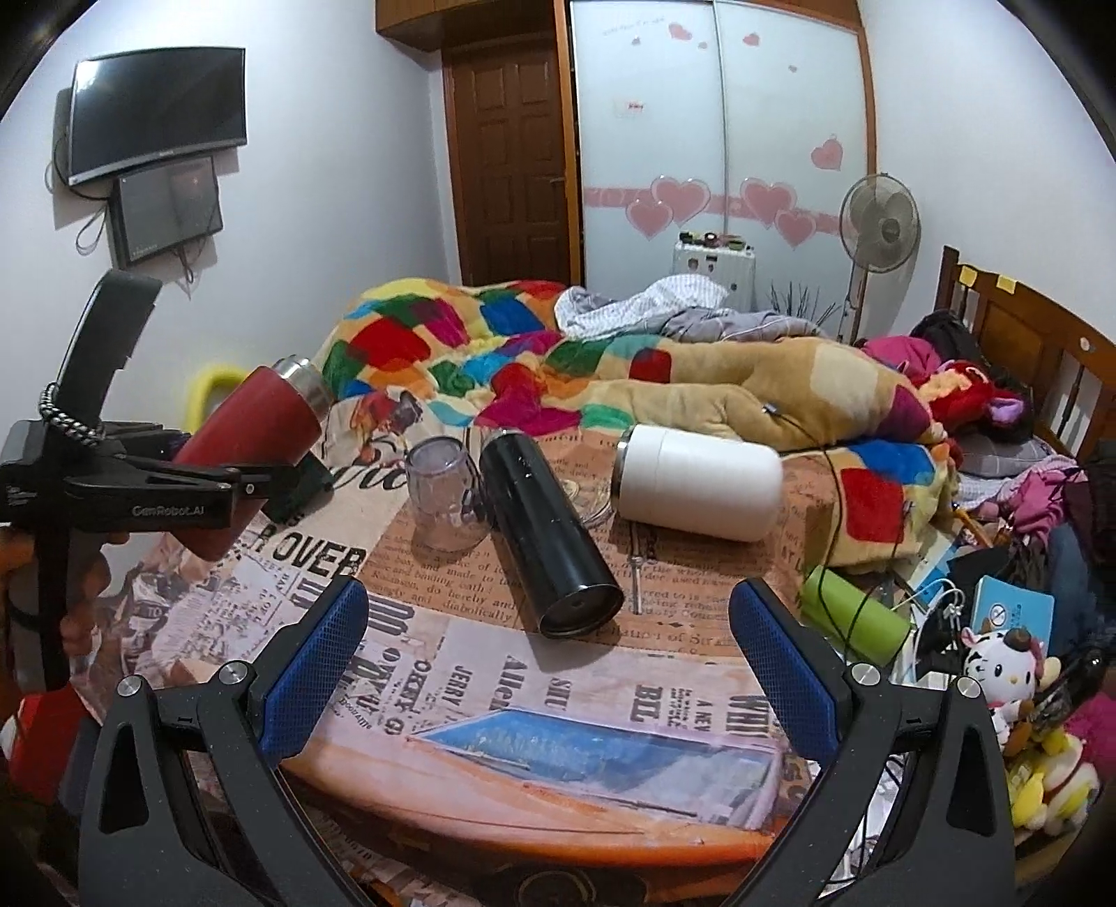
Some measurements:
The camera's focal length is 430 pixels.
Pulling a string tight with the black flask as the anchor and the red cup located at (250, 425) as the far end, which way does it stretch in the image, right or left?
Left
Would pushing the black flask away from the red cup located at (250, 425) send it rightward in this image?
Yes
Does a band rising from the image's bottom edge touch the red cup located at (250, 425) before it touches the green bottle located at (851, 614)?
No
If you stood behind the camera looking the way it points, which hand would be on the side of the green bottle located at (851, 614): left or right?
Right
